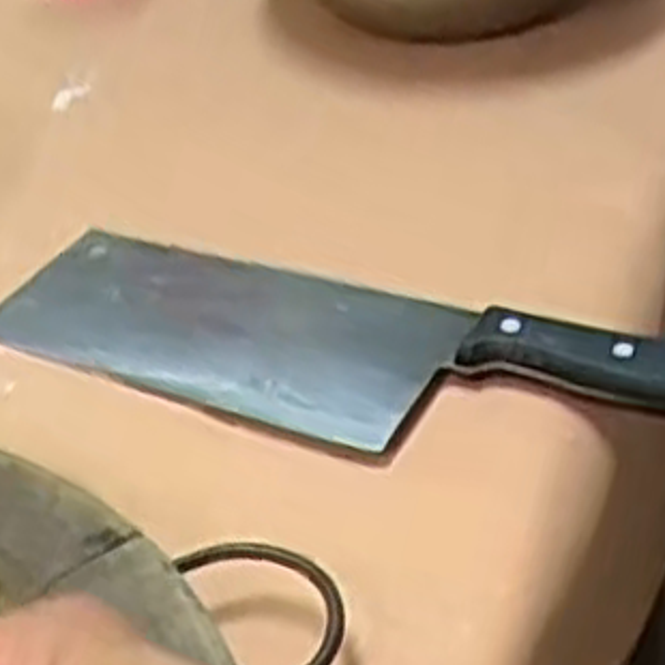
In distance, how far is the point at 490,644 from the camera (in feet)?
1.353

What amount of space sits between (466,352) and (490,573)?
9.7cm

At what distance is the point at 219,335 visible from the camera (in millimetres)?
528

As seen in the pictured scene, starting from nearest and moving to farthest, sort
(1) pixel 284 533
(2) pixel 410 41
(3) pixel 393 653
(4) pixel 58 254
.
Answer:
(3) pixel 393 653 → (1) pixel 284 533 → (4) pixel 58 254 → (2) pixel 410 41

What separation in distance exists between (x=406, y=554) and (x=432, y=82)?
309 millimetres

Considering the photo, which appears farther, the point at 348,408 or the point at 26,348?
the point at 26,348

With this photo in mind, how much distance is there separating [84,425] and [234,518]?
75 millimetres

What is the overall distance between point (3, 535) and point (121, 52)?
14.45 inches

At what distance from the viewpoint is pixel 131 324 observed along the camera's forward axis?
53.8 centimetres

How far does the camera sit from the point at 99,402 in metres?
0.515

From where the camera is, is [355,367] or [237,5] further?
[237,5]

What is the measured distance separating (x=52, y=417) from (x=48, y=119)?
24.3cm

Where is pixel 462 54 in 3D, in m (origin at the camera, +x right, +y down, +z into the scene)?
(0.063, -0.134, 0.697)

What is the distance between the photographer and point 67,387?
524 mm

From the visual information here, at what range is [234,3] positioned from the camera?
72.7 centimetres

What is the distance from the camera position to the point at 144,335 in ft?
1.752

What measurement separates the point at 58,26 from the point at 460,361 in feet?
1.128

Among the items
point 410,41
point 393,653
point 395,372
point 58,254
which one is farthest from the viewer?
point 410,41

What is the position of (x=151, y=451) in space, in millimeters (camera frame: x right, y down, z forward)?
(-63, 42, 496)

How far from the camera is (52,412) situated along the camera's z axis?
0.515 meters

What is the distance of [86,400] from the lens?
51.7cm

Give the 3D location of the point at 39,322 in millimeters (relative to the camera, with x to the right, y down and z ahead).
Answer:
(-112, -3, 547)

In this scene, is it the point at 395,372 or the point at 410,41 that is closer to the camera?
the point at 395,372
